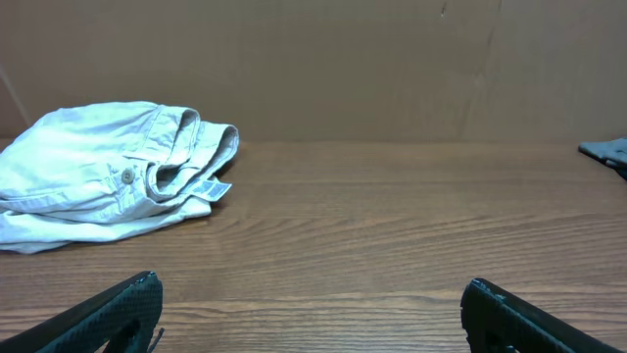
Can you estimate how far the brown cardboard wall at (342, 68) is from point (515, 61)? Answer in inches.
12.7
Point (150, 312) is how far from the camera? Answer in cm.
8.9
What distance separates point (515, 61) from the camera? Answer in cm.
58.0
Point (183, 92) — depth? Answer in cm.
55.2
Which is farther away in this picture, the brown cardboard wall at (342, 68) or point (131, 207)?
brown cardboard wall at (342, 68)
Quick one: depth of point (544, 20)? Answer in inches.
21.5
